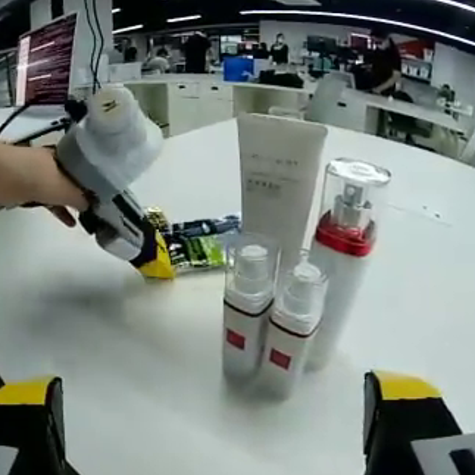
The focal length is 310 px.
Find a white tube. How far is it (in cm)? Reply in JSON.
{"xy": [281, 149], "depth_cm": 18.7}
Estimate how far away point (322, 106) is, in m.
2.002
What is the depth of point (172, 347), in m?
0.267
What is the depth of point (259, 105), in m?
2.756
